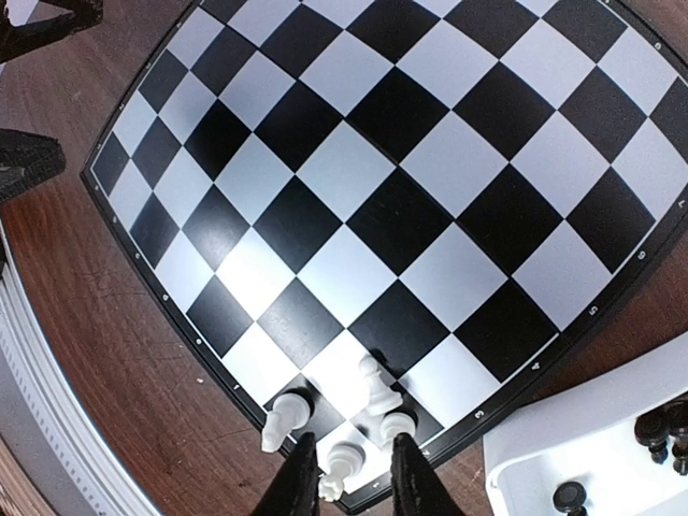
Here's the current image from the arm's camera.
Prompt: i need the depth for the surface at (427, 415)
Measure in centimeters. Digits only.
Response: 14.6

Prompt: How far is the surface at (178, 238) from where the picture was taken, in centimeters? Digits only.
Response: 17.7

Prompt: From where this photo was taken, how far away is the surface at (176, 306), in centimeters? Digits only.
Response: 18.0

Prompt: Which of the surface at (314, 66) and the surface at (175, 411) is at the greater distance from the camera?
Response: surface at (175, 411)

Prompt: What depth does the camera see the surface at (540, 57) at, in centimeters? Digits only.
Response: 12.3

